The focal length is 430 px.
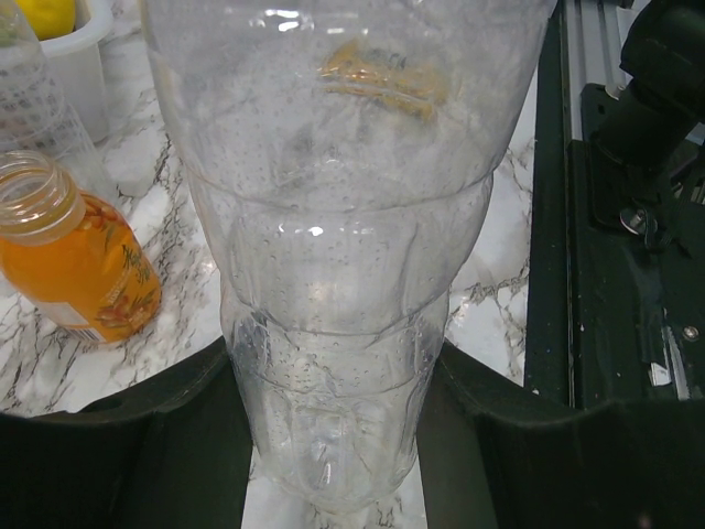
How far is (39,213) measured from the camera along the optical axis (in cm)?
19.4

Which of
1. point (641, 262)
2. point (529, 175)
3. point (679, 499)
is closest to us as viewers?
point (679, 499)

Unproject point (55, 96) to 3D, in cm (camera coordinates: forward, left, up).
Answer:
(23.8, 16.8, 9.7)

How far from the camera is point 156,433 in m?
0.068

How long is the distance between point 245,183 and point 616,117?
16.21 inches

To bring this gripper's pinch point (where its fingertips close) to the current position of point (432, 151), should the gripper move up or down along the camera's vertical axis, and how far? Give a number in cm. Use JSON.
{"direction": "up", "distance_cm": 3.5}

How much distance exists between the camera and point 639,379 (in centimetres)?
28.4

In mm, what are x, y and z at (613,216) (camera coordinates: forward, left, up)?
(353, -213, 44)

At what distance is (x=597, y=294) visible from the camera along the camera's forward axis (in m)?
0.320

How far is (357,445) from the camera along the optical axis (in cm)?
10.6

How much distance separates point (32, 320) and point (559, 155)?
447mm

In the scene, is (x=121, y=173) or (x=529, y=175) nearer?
(x=121, y=173)

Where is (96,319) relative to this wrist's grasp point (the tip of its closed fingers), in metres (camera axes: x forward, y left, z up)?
(0.093, 0.140, -0.009)

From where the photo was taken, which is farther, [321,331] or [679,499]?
[321,331]

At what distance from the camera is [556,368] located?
29.1cm

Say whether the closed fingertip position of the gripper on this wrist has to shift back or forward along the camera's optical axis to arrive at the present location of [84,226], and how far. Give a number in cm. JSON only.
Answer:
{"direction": "forward", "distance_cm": 6.3}

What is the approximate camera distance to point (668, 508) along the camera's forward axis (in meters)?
0.032

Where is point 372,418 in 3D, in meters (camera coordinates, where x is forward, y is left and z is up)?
(0.099, -0.004, -0.034)

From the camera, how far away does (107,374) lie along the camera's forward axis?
0.260 m

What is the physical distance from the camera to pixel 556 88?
46.6 centimetres

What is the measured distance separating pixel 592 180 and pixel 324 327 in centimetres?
37.8

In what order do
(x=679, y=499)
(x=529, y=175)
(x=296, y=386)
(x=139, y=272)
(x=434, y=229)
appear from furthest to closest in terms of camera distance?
1. (x=529, y=175)
2. (x=139, y=272)
3. (x=296, y=386)
4. (x=434, y=229)
5. (x=679, y=499)

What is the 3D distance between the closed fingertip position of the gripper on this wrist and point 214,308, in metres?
0.166

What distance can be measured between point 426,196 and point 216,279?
0.861 feet

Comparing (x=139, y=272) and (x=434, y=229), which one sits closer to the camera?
(x=434, y=229)

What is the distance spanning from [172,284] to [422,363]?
24.6cm

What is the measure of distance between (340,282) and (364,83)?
3.0cm
